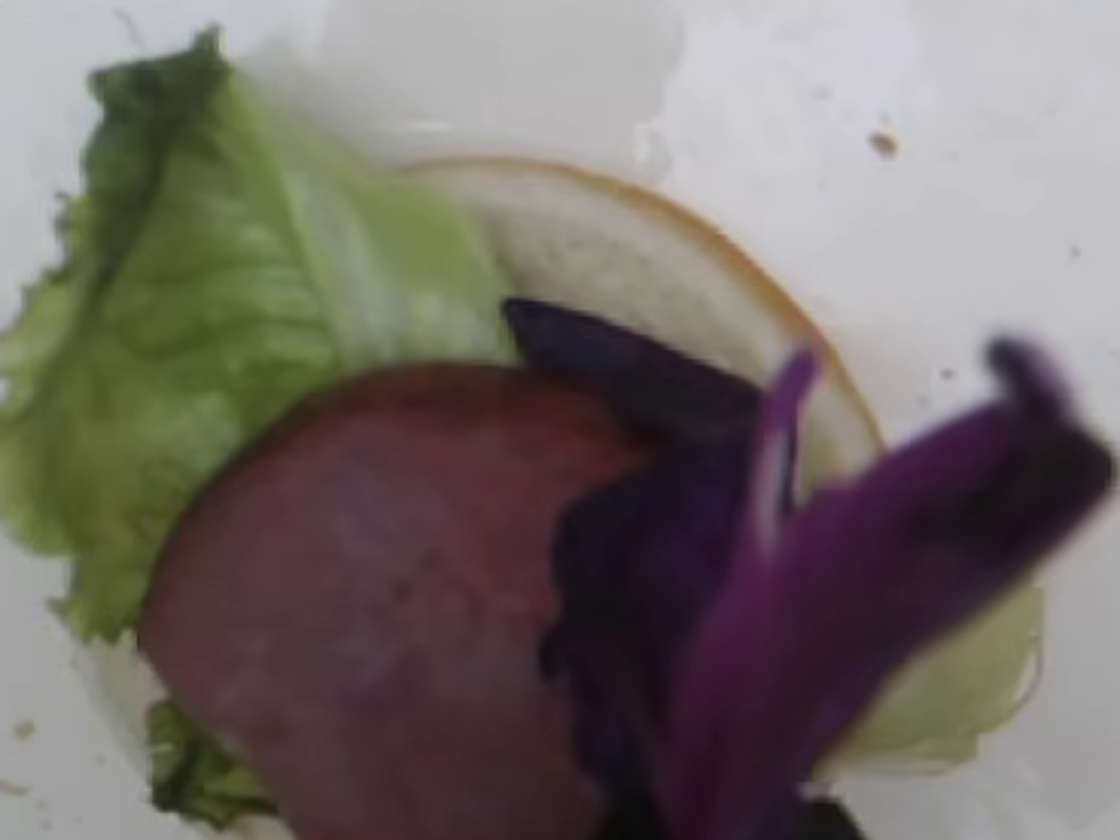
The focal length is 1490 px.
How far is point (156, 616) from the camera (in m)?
0.15
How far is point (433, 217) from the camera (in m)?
0.14
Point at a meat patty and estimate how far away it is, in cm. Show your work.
Position in the image: (354, 604)
Endpoints: (151, 598), (537, 648)
Size in pixels = √((537 - 151)² + (648 - 598)²) = 389 px
True size ≈ 3.8 cm
Depth = focal length × true size / size in pixels = 1490 × 3.8 / 389 = 14.6 cm
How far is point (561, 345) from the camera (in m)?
0.15
